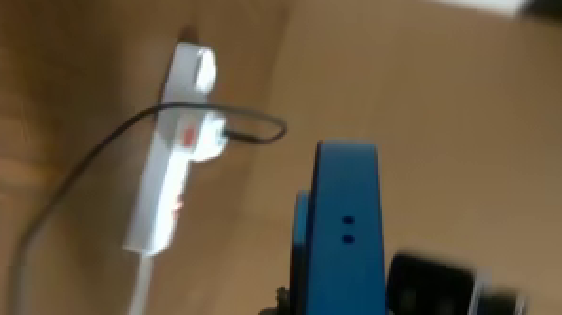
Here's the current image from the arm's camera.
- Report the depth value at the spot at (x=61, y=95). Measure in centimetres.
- 42.6 centimetres
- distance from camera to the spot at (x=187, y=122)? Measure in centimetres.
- 57.2 centimetres
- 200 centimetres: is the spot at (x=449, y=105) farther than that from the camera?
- no
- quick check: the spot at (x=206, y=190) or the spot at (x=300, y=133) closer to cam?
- the spot at (x=206, y=190)
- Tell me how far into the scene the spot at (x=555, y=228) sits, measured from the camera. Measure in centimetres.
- 89.4 centimetres
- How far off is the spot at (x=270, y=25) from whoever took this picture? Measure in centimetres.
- 92.7 centimetres
